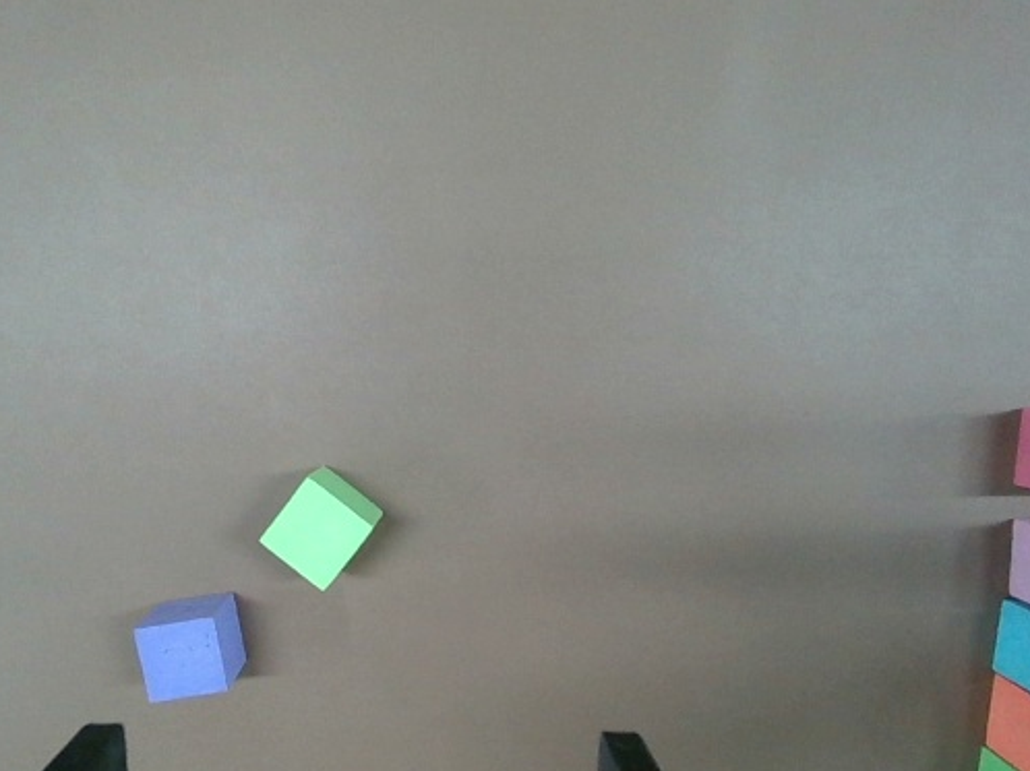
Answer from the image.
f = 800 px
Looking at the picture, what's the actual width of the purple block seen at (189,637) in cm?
about 7.5 cm

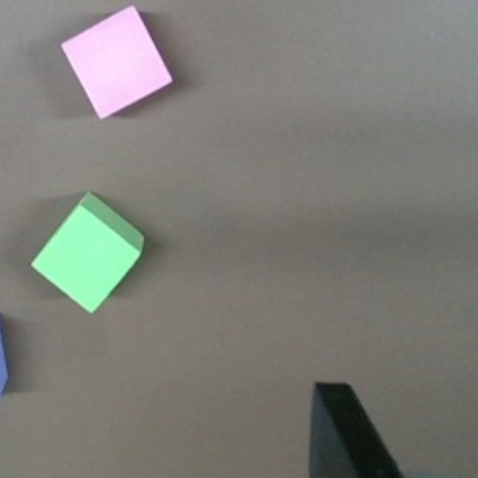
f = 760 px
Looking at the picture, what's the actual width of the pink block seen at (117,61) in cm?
about 5.9 cm

